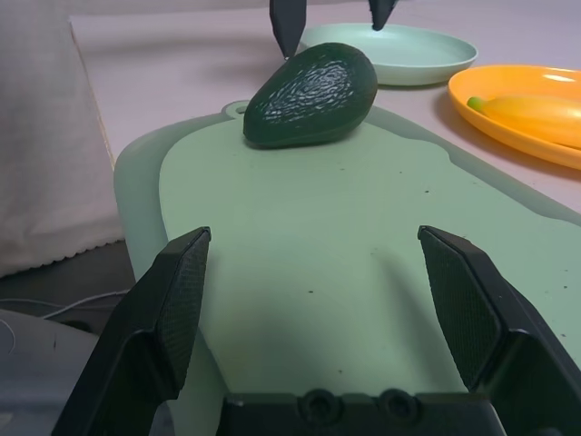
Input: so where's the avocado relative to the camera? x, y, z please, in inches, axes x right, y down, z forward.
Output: 0.8, -3.0, 8.7
